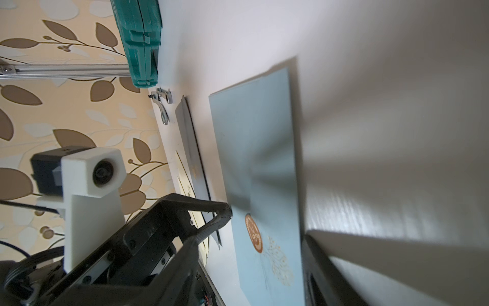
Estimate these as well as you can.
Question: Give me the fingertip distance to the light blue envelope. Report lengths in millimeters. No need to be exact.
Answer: 75

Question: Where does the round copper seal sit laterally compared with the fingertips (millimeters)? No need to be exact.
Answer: 4 right

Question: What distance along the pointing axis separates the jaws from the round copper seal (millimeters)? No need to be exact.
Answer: 41

